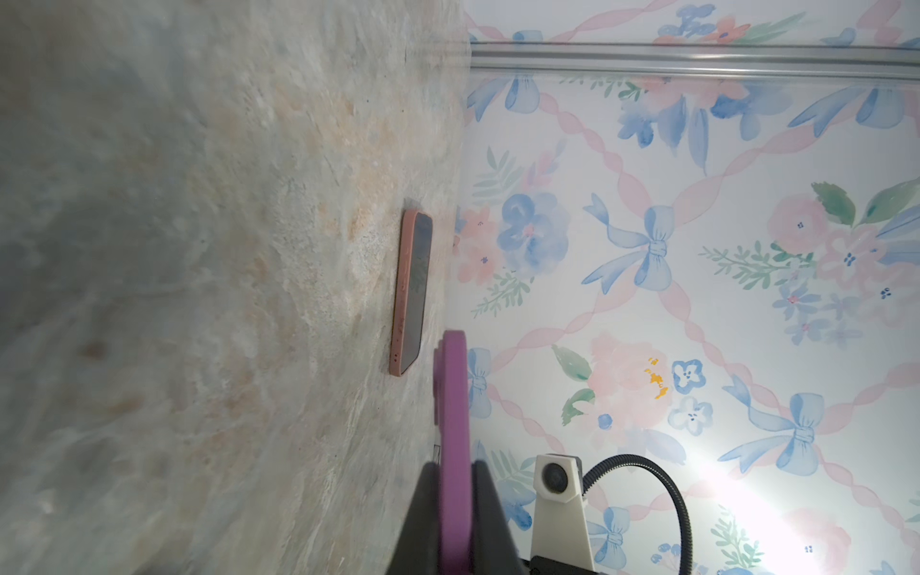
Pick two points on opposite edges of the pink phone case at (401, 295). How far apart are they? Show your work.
Actual size ≈ 14.5 cm
Edge pixels: (391, 374), (413, 209)
Size in the image = sqrt((413 - 391)^2 + (374 - 209)^2) = 166 px
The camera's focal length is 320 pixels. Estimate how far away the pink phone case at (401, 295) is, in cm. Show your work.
Distance = focal length * actual size / size in the image = 320 * 14.5 / 166 = 28.0 cm
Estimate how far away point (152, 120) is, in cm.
8.5
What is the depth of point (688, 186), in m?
0.56
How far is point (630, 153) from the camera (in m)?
0.57
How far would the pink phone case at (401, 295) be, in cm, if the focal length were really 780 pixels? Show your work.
Distance = focal length * actual size / size in the image = 780 * 14.5 / 166 = 68.1 cm
